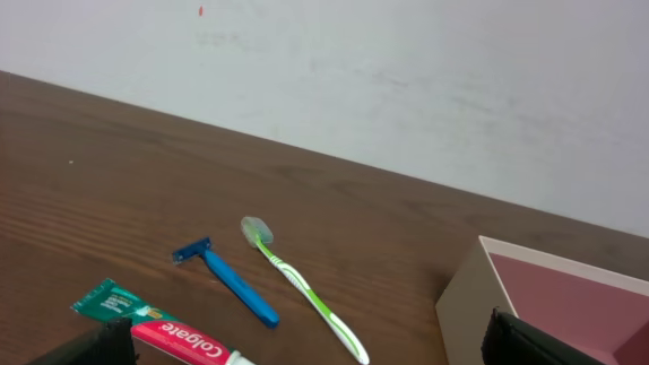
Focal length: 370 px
If the gripper must avoid moving toward the toothpaste tube at (110, 303), should it shift right or left in the camera image?
Right
Suppose the robot is aiming for the green toothbrush at (258, 233) but is positioned above the toothpaste tube at (110, 303) by mistake. To fix this, should it move right or left?
Right
If this image loads line by line from the bottom up, which of the toothpaste tube at (110, 303) or the green toothbrush at (258, 233) appears on screen first?
The toothpaste tube
